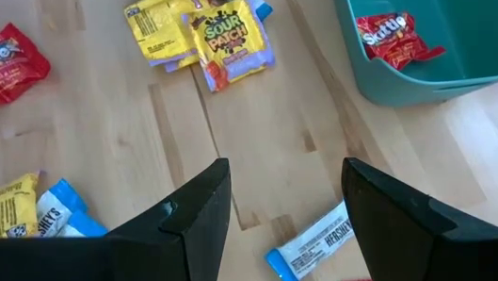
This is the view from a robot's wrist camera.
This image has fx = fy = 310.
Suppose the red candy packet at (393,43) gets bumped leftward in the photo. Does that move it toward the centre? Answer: yes
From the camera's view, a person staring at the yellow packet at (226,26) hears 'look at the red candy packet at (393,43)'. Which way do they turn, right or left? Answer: right
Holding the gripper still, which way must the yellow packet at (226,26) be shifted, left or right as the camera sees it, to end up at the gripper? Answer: right
